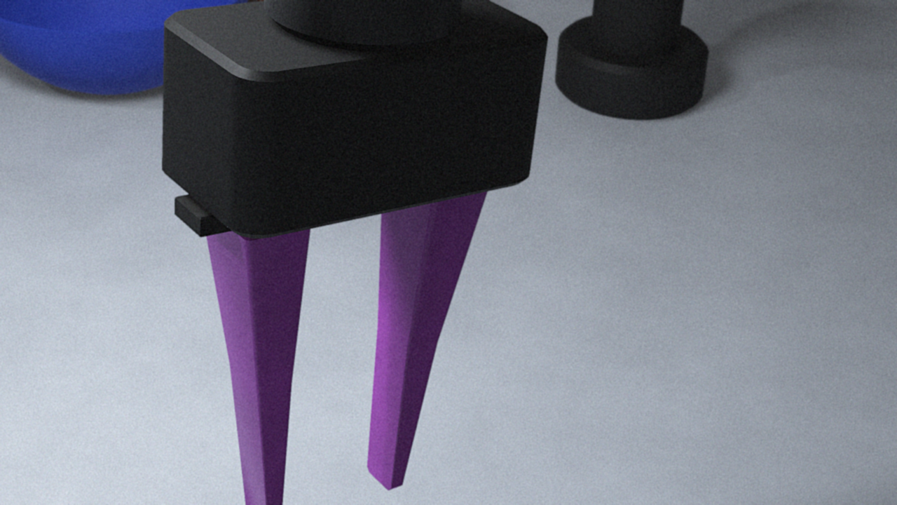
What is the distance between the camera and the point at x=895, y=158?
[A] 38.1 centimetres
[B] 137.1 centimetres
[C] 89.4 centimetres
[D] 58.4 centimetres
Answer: C
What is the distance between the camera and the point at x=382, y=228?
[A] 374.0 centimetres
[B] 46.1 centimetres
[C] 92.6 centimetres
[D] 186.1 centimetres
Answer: B
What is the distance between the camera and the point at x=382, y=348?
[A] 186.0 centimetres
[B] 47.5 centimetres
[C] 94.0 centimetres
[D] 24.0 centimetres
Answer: B
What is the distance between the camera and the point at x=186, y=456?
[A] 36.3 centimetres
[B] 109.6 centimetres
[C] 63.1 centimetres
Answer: C
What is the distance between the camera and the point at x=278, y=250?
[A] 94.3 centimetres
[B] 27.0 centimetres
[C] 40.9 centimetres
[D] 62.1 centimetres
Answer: C
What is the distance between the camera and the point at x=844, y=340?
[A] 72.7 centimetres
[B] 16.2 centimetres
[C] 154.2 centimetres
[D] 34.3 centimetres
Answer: A
